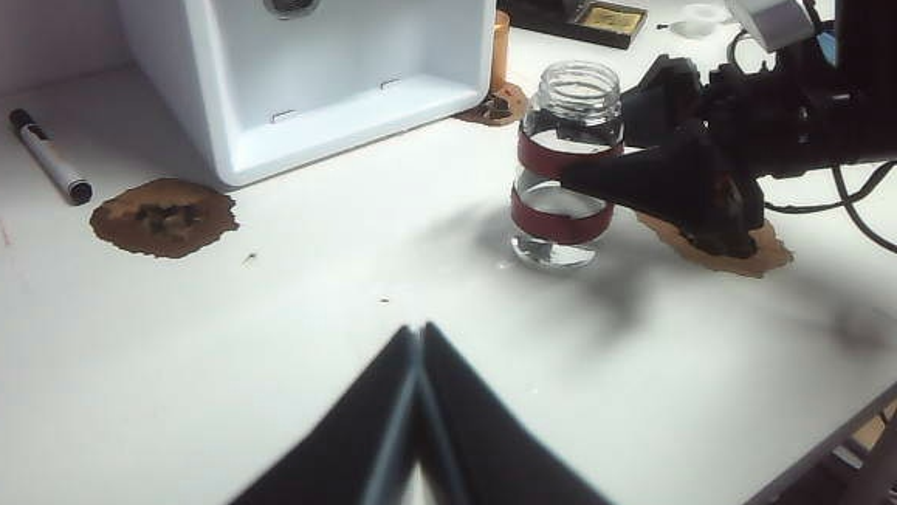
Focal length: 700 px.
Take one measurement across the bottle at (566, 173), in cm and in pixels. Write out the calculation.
Physical size ≈ 13.5 cm
Edges: (554, 270), (580, 61)
Size in pixels = √((580 - 554)² + (270 - 61)²) = 211 px
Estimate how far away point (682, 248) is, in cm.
48.1
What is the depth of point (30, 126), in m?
0.593
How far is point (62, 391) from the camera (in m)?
0.393
